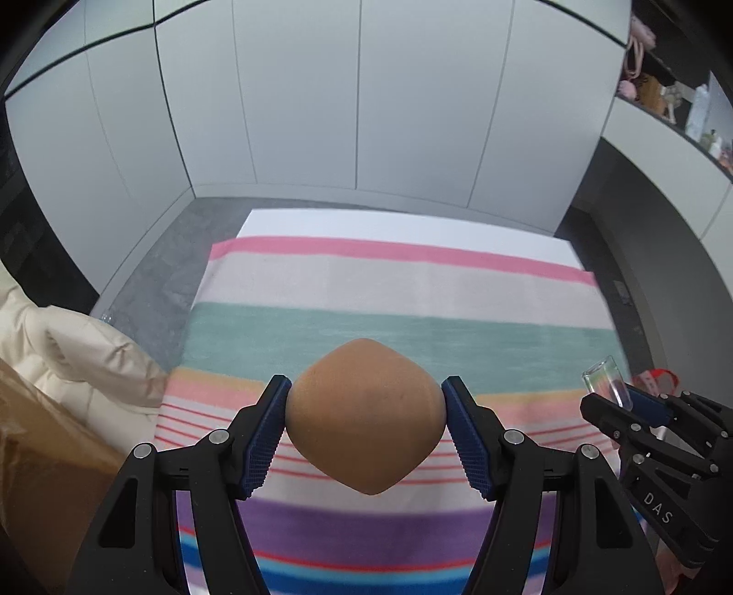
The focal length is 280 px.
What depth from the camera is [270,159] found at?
3.371ft

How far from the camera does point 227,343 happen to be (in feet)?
0.865

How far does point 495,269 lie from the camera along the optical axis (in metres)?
0.339

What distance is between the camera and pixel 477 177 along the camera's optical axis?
3.058ft

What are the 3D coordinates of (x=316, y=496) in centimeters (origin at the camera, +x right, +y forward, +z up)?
(-3.8, 18.7, -15.0)

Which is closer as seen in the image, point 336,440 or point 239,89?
point 336,440

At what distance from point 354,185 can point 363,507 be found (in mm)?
1123

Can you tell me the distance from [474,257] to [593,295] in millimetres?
210

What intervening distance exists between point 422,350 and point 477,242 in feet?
0.645

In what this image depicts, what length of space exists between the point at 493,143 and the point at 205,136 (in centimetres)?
119.8

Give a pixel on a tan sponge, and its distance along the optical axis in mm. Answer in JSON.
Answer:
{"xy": [366, 416], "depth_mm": 94}

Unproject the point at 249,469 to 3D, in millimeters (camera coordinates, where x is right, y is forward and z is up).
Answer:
(-32, 64, -44)

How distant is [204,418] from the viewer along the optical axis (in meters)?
0.216

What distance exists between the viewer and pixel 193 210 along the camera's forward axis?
117.0cm

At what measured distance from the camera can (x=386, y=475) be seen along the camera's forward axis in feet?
0.293

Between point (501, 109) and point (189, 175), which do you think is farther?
point (189, 175)

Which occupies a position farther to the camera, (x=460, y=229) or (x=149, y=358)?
(x=460, y=229)

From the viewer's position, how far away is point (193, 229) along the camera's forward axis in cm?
108.1
